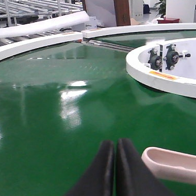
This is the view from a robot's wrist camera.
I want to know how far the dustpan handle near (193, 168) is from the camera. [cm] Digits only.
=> 24.9
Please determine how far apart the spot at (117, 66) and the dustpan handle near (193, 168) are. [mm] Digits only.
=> 638
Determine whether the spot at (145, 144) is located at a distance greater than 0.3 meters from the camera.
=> yes
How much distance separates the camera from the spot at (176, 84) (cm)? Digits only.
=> 58.5
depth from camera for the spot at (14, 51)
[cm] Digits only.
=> 106.1
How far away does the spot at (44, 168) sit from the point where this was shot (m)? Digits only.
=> 0.384
